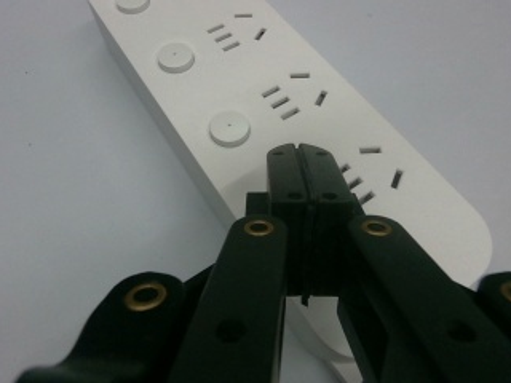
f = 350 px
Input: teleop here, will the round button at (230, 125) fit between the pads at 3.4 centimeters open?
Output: Yes
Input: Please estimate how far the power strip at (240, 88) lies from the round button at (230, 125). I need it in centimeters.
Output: 1.9
